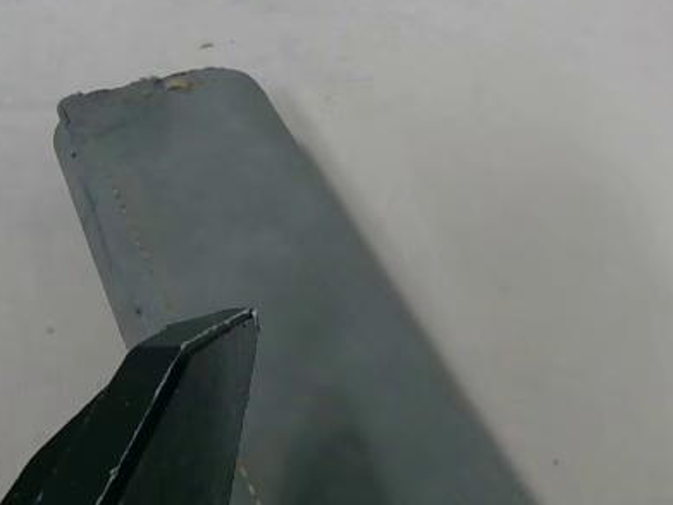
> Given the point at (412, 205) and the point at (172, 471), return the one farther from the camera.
point at (412, 205)
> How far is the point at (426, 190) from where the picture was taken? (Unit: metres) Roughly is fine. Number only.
0.14
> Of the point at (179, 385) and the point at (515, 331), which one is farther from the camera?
point at (515, 331)
